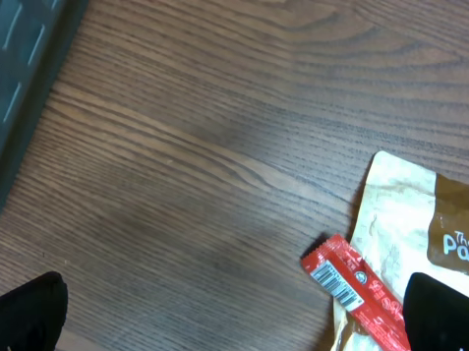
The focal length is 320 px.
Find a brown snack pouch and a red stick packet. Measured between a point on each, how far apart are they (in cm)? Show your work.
Brown snack pouch: at (440, 227), depth ~ 20.0 cm
Red stick packet: at (335, 265), depth ~ 20.5 cm
Gap across the image ~ 7.0 cm
Depth gap = 20.5 - 20.0 = 0.5 cm
Straight-line distance = sqrt(gap across the image**2 + depth gap**2) = sqrt(7.0**2 + 0.5**2) = 7.0 cm
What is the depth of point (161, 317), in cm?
21.9
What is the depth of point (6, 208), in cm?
22.7
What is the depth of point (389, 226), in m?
0.203
